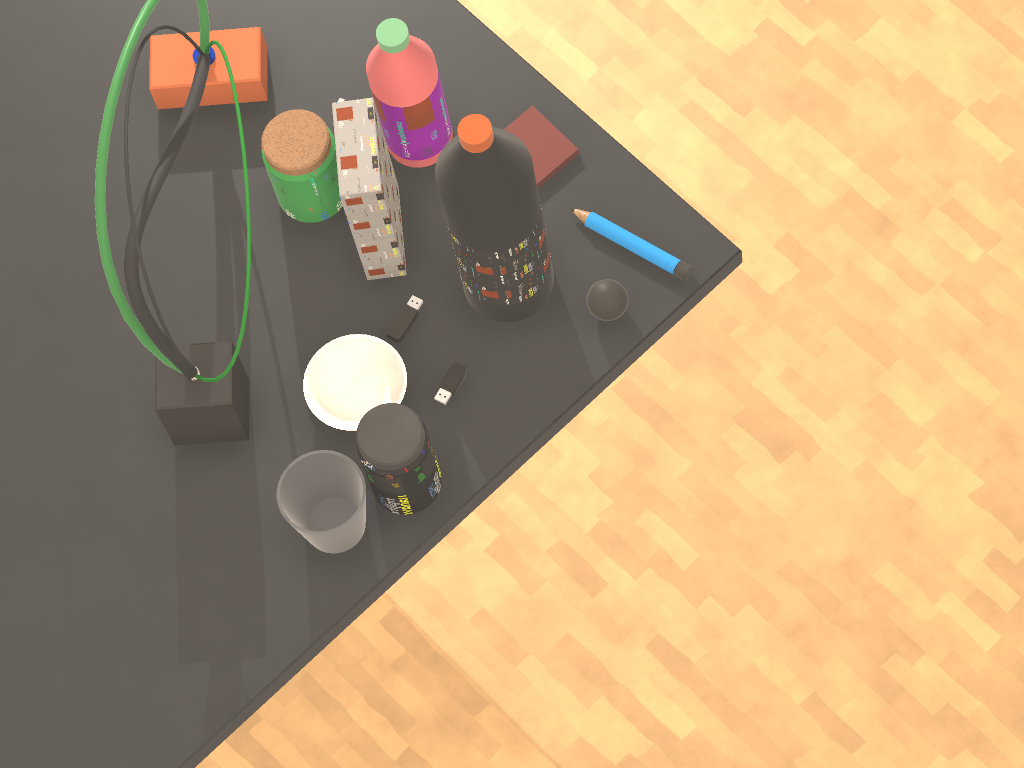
Q: From the surface at 55,128, how far is the ball at 607,300 in metres? Just the number.
A: 0.60
Q: How far into the scene is the surface at 12,417, counting from the camera in metres? Just the number.
A: 2.77
Q: Length of the straight line joining the surface at 470,265 and the marker at 634,244 in metres? Just the number.
A: 0.19
Q: How far is the marker at 634,244 from me, looking through this camera in metres? Just the number.
A: 2.76
